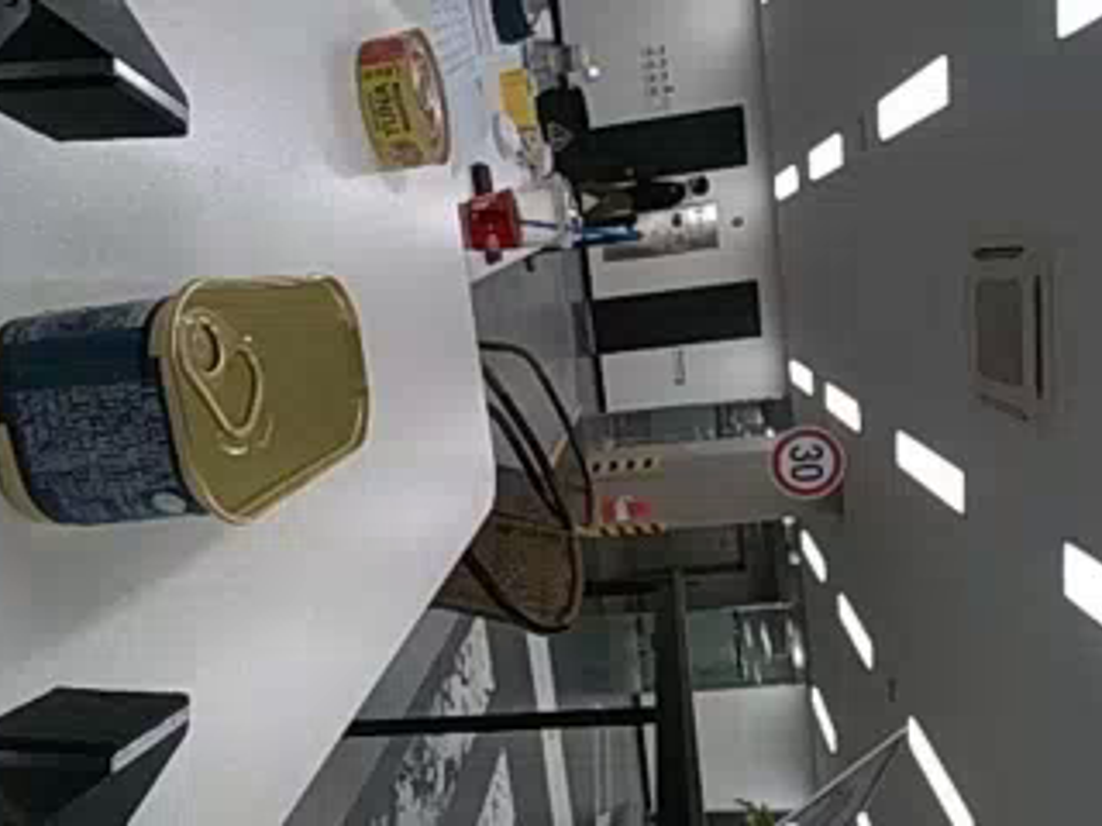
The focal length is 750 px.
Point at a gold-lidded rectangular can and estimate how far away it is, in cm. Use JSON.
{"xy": [266, 404], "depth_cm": 19.3}
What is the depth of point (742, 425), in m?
9.312
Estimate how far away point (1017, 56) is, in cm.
348.5
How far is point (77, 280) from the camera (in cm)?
19.4
